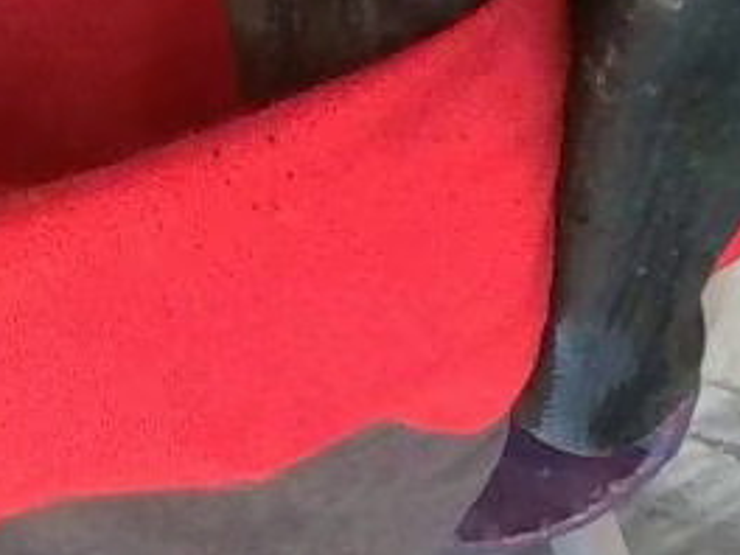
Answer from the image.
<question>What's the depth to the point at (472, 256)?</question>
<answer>The scene depth at the point at (472, 256) is 6.6 cm.</answer>
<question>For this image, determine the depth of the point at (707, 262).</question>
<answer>The estimated depth of the point at (707, 262) from the camera is 6.8 cm.</answer>
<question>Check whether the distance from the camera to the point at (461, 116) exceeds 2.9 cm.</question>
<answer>yep</answer>
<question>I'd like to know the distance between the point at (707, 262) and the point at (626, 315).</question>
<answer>The point at (707, 262) and the point at (626, 315) are 0.6 cm apart.</answer>
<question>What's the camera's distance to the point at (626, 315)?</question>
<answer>The distance from the camera to the point at (626, 315) is 6.9 cm.</answer>
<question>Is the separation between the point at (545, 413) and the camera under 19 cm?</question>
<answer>yep</answer>
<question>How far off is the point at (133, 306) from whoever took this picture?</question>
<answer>The image puts the point at (133, 306) at a depth of 6.2 cm.</answer>
